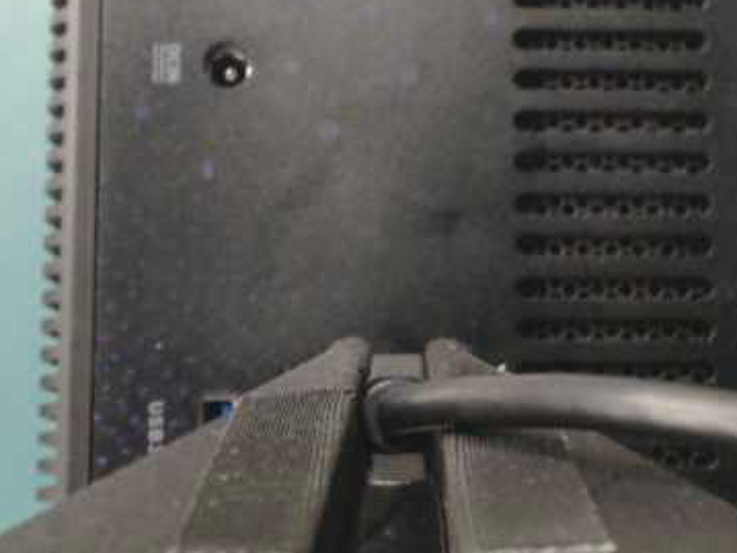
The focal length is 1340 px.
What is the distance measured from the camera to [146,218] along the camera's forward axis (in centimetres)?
20.1

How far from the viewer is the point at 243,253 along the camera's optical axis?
201 mm

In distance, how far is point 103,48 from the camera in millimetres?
204

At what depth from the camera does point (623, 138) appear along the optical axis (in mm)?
205

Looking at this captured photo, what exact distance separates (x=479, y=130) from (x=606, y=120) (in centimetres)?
2.0

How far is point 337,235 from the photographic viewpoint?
0.202m

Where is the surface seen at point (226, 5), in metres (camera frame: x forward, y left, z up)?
(0.205, 0.021, 0.041)

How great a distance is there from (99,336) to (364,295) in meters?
0.040

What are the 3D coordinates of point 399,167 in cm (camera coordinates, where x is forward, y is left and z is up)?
(20.3, -0.5, 1.6)

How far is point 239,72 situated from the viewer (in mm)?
204

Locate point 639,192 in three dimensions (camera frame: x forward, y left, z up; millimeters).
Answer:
(204, -41, 13)

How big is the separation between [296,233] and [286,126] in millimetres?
16

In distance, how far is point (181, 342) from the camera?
0.199 m

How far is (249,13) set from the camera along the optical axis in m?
0.205

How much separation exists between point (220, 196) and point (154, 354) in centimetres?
2.6

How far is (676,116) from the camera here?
207mm

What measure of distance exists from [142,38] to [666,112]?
0.081 metres

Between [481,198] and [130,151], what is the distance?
0.053 m
